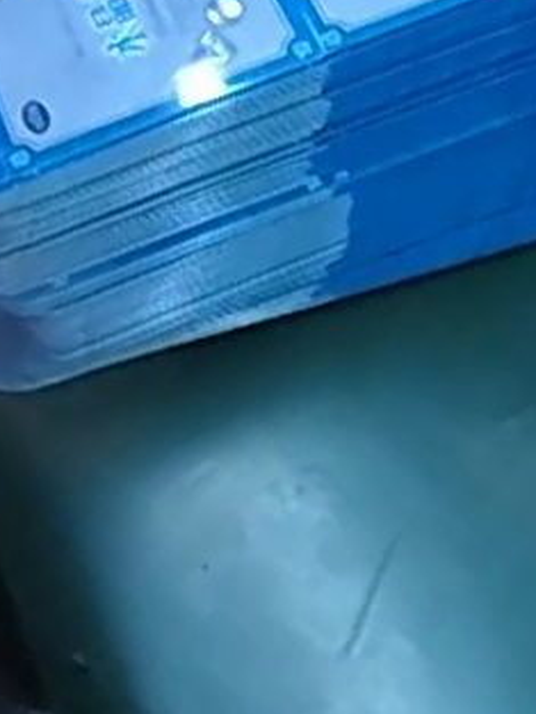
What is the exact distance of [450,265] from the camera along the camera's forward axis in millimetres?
427

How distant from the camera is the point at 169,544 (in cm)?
40.3

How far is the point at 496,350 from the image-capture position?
0.423m

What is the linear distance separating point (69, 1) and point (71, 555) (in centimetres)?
15.8

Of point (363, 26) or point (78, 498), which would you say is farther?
point (78, 498)

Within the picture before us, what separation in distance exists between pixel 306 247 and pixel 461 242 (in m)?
0.059

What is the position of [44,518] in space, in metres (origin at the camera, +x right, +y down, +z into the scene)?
(-0.064, 0.046, 0.403)

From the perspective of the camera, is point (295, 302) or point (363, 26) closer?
point (363, 26)

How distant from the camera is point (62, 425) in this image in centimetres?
41.1

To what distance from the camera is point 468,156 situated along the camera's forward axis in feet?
1.259

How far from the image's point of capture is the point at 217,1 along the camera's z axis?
333 millimetres

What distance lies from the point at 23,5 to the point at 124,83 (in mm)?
36

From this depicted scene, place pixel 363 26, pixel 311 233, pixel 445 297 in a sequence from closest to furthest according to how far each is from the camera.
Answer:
pixel 363 26
pixel 311 233
pixel 445 297

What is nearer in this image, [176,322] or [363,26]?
[363,26]

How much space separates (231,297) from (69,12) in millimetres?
98

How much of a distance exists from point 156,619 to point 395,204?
13.6cm

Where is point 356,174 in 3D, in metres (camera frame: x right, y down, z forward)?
(0.025, -0.051, 0.370)

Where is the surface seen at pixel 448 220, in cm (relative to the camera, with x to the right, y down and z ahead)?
(5.5, -4.2, 40.5)

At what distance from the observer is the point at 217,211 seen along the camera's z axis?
0.358 meters

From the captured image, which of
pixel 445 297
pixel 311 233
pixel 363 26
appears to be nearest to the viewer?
pixel 363 26

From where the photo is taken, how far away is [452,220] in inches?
16.03

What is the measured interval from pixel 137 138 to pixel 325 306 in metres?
0.115

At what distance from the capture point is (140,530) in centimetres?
40.4
